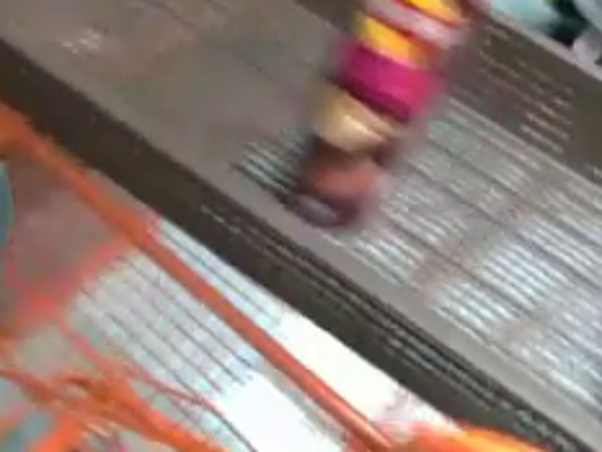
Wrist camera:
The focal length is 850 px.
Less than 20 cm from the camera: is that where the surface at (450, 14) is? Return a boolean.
False

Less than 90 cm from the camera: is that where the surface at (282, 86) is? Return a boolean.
True

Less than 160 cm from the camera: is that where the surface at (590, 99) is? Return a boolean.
True

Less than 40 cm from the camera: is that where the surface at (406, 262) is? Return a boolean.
False

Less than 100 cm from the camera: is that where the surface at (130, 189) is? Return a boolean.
True

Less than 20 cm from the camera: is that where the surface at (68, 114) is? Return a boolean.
False

